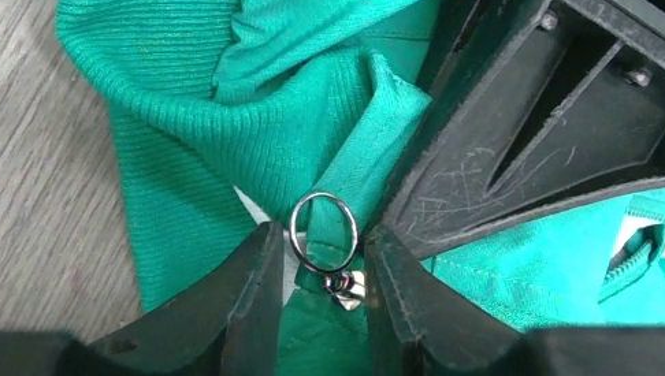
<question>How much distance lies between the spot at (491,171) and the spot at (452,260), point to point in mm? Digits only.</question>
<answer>31</answer>
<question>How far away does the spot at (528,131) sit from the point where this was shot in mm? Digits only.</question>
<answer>143</answer>
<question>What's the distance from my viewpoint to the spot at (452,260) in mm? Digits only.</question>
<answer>166</answer>
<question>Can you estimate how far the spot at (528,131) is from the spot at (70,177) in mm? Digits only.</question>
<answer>113</answer>
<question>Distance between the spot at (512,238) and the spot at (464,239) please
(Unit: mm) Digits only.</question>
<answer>28</answer>
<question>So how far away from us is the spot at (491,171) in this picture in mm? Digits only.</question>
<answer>148</answer>
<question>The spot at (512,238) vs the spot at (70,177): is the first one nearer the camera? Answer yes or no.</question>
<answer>No.</answer>
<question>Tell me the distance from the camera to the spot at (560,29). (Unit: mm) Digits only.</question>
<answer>134</answer>
